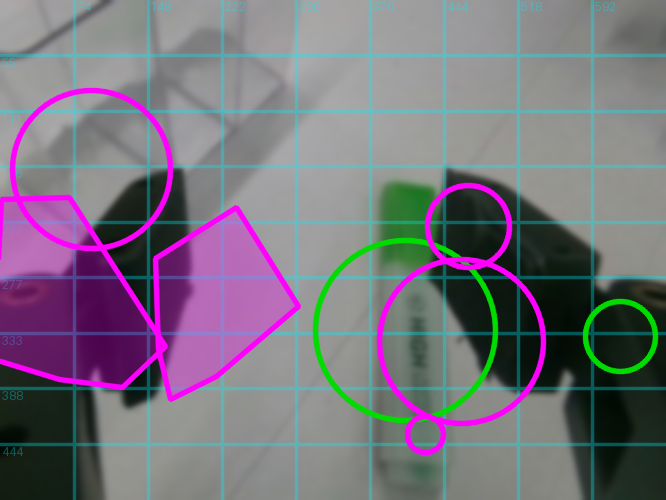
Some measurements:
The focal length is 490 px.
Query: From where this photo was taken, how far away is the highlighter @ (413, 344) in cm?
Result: 18.5 cm
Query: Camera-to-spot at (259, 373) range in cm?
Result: 18.4 cm
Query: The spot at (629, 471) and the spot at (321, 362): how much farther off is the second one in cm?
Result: 12.4 cm
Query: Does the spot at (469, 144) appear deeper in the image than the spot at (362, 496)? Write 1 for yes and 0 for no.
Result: 1
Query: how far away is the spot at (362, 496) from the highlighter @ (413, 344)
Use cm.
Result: 5.7 cm
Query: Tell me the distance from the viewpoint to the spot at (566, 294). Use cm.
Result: 8.3 cm
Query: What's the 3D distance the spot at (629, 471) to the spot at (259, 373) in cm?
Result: 13.6 cm
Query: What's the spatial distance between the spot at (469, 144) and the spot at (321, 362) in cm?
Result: 13.6 cm
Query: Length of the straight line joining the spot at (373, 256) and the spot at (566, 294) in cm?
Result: 13.4 cm
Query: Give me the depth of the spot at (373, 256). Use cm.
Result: 21.6 cm
